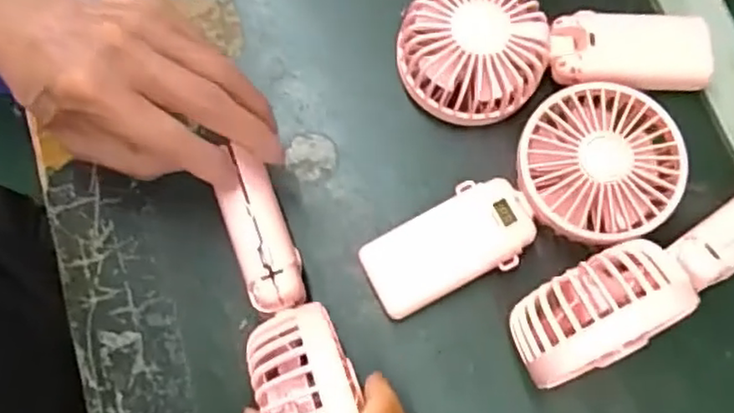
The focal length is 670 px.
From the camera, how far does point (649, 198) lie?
35.4cm

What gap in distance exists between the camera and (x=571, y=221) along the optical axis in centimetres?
35.8

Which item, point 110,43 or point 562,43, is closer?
point 110,43

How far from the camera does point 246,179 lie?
1.152 feet

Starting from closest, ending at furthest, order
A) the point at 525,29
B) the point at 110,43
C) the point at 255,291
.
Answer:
the point at 110,43, the point at 255,291, the point at 525,29

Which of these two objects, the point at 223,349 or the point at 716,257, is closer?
the point at 716,257

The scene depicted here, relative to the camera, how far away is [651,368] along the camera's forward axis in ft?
1.221

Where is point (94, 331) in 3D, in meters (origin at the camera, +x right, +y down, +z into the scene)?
(-0.153, 0.070, 0.385)

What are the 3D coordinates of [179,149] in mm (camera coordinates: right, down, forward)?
(-90, -28, 324)

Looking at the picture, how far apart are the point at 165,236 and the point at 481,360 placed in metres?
0.197

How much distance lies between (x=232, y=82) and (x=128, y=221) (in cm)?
12.2

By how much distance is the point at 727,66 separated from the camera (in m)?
0.410

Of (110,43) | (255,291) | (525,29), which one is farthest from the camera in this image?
(525,29)

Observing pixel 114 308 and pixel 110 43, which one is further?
pixel 114 308

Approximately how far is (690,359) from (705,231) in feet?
0.261

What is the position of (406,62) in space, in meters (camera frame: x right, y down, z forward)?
(0.024, -0.087, 0.395)

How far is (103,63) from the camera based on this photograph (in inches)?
11.86

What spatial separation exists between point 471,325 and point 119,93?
223mm

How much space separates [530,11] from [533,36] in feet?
0.052

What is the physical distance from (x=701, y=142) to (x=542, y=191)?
11.7 cm

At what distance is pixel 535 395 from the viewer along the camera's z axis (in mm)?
375

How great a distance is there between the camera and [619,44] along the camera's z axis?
1.272 ft

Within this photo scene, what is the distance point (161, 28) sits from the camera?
1.045ft
